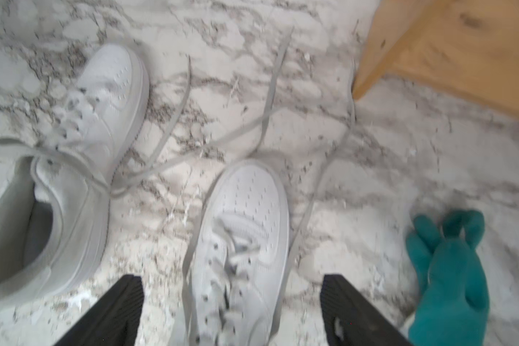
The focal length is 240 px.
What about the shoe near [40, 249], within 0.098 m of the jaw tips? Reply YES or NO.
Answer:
NO
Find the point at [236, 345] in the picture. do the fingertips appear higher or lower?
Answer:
higher
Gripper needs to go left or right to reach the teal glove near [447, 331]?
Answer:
right
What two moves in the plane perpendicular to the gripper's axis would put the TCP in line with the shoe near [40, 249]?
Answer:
left 0.168 m and down 0.084 m
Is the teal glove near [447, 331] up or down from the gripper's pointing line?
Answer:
down
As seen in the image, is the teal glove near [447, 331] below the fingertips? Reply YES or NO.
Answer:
YES
